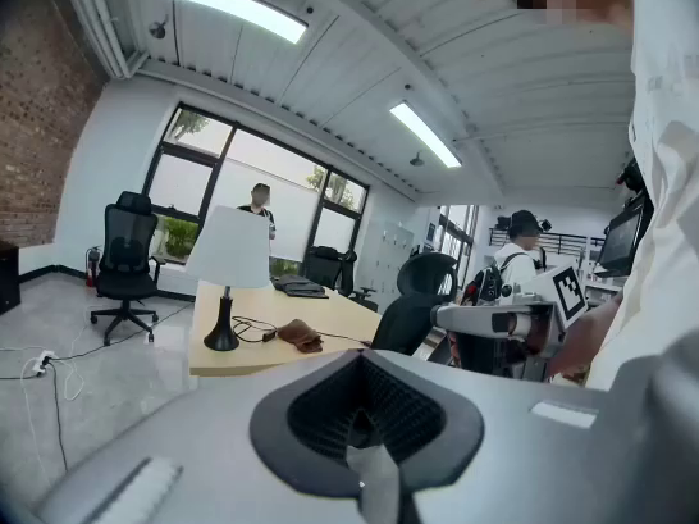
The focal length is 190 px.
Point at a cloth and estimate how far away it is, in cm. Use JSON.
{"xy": [297, 333], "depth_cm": 58.3}
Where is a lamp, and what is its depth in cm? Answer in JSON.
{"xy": [228, 255], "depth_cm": 37.3}
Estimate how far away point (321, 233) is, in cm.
338.7
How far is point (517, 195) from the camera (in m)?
2.71
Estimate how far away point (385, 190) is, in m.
3.78
